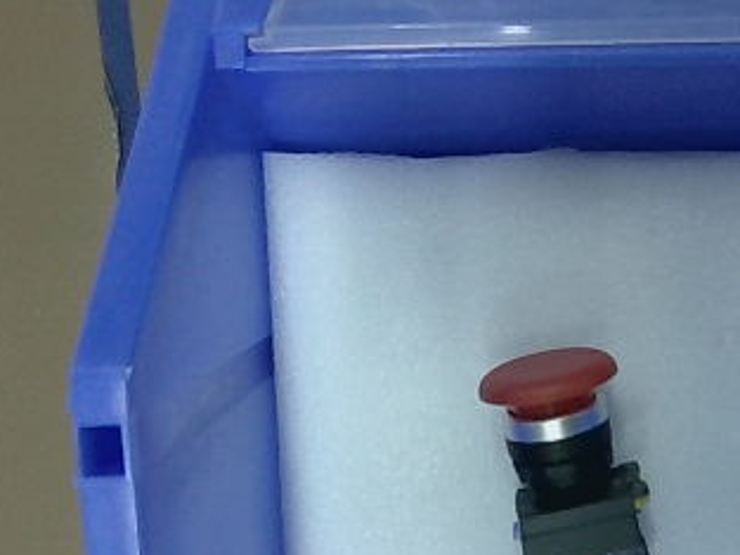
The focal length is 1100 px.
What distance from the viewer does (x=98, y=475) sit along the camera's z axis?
0.725 ft

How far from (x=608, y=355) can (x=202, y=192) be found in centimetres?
11.4

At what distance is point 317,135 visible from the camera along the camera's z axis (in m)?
0.31

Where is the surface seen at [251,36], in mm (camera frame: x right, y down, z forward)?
(-28, -58, 281)

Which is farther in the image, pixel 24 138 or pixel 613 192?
pixel 24 138

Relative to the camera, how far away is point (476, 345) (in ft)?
1.04

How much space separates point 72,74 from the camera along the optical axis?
1.164 feet

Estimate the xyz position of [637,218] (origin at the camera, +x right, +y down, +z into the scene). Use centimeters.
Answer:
(7.5, -1.7, 30.7)

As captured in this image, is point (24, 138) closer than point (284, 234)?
No

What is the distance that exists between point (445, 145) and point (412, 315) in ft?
0.16

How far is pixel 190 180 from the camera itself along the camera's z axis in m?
0.26

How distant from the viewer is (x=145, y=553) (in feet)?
0.74

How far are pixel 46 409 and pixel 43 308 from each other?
0.03 m

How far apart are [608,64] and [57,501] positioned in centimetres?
22.7

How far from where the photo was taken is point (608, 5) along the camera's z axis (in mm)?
274

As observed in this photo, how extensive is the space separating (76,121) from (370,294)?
10.9 centimetres

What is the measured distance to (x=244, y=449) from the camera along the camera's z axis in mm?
297

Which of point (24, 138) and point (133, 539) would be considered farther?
point (24, 138)

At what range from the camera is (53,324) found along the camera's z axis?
364 mm

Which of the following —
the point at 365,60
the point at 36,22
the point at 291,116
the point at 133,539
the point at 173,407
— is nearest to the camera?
the point at 133,539

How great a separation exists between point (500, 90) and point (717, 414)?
0.11m

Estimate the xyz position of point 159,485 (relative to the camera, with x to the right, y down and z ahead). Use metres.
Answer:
(-0.044, 0.044, 0.236)

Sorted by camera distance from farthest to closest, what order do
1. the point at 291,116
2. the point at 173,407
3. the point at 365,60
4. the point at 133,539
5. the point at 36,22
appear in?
the point at 36,22, the point at 291,116, the point at 365,60, the point at 173,407, the point at 133,539
